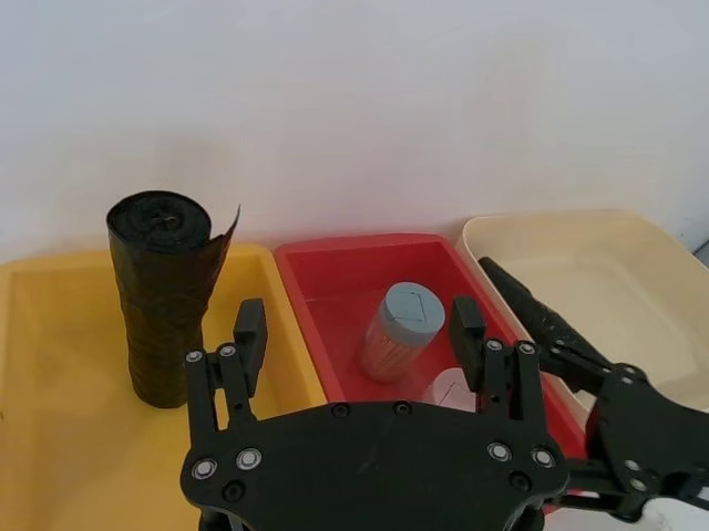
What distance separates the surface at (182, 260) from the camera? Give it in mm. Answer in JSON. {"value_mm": 207}
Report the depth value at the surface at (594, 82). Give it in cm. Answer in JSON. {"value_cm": 39.2}
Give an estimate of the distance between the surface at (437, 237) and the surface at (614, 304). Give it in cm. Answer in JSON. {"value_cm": 29.0}
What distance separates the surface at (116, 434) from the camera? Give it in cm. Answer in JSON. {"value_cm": 29.0}
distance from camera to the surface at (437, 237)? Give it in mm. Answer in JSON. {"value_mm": 435}
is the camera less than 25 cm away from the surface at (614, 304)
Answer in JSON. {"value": false}
